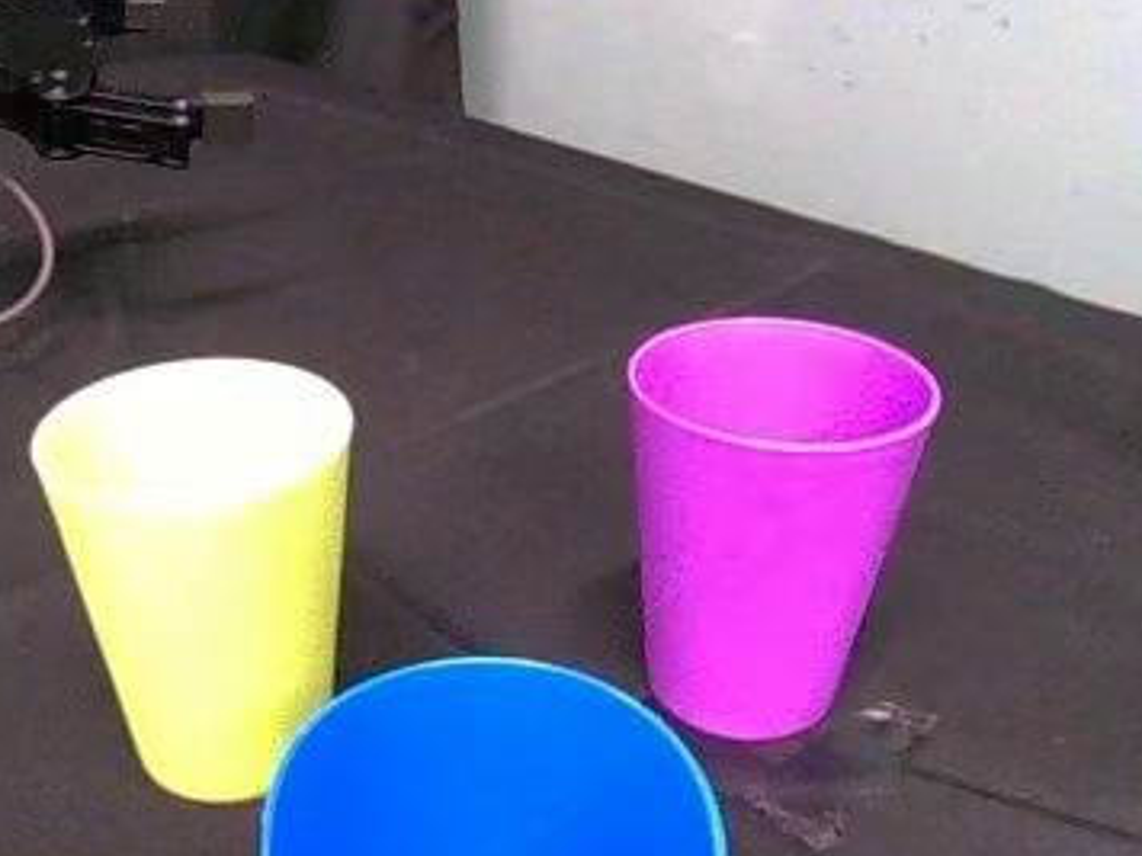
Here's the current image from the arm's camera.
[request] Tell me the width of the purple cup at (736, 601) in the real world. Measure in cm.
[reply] Around 5.2 centimetres
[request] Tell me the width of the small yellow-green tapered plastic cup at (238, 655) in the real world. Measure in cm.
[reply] Around 5.1 centimetres
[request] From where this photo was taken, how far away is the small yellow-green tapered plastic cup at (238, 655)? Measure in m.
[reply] Around 0.250 metres
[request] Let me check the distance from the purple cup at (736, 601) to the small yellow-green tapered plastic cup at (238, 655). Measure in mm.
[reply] Around 104 millimetres
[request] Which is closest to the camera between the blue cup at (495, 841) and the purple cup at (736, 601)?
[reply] The blue cup
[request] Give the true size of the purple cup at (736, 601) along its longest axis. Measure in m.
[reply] Around 0.095 metres
